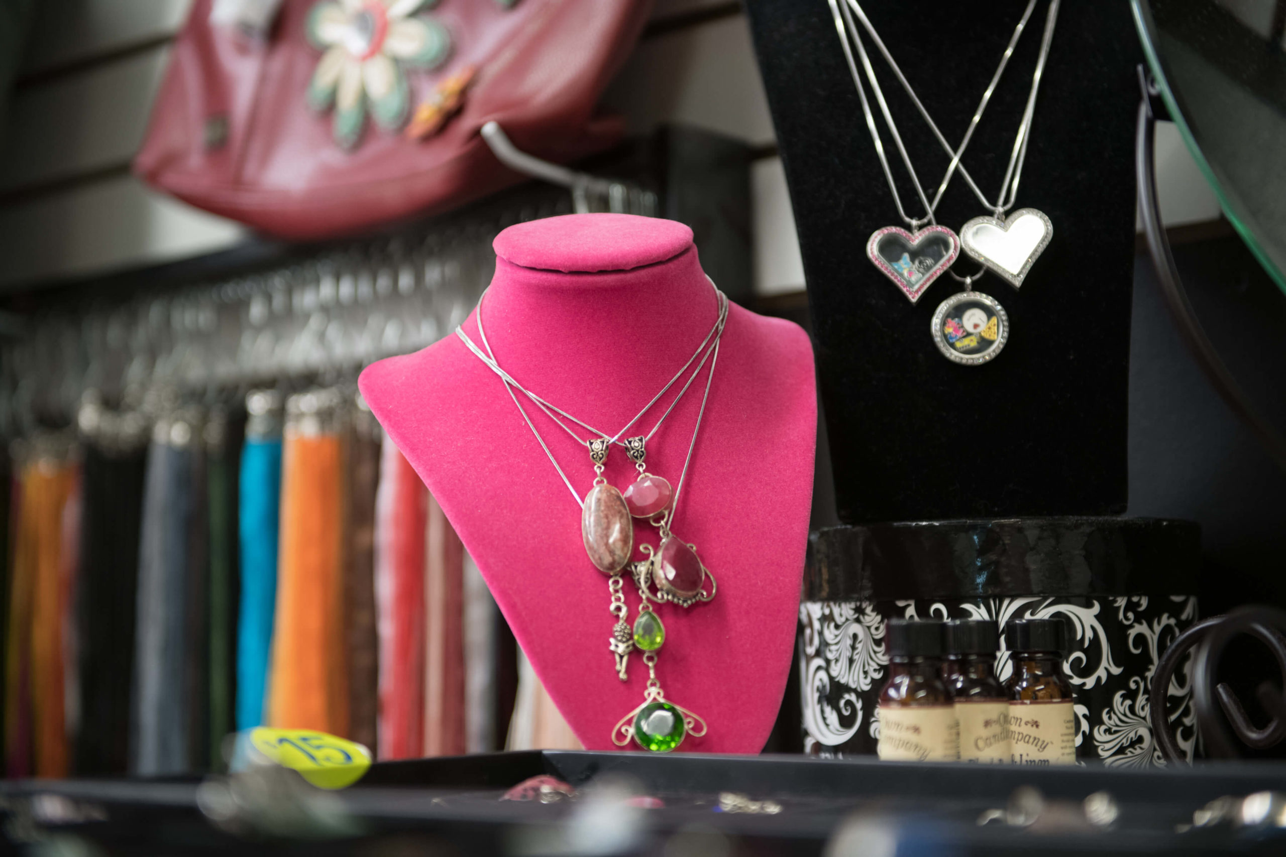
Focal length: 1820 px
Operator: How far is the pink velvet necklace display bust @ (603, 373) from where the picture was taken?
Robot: 83.0 cm.
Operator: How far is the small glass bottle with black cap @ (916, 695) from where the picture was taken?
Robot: 70.1 cm.
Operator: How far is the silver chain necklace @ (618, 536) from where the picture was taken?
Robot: 78.3 cm.
